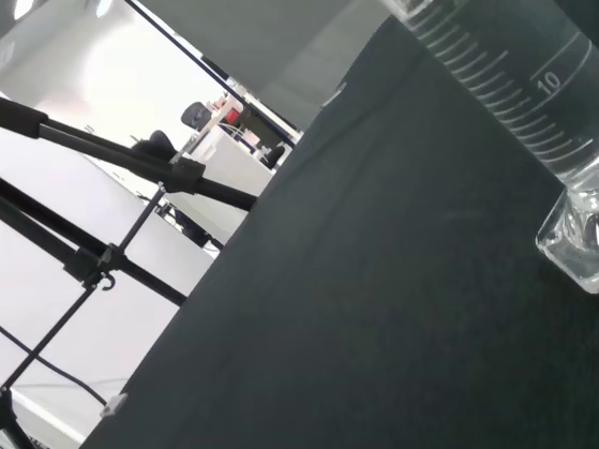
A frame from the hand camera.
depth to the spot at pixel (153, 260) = 8.6ft
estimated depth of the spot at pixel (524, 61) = 0.5ft
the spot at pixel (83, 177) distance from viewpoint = 7.7ft
